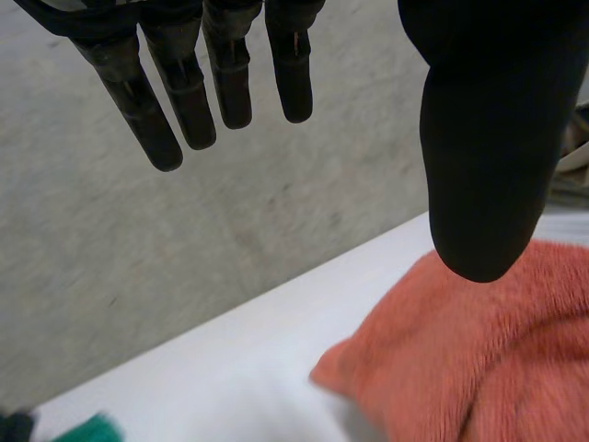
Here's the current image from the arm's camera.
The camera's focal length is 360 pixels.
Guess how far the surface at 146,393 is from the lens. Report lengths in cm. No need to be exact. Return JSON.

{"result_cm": 46}

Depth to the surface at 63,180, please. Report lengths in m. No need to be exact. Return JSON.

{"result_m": 0.54}

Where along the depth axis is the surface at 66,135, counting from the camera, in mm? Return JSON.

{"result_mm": 538}

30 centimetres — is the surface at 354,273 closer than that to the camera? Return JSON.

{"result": false}

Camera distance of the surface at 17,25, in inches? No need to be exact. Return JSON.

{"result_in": 20}

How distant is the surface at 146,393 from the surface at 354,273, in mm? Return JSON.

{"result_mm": 349}

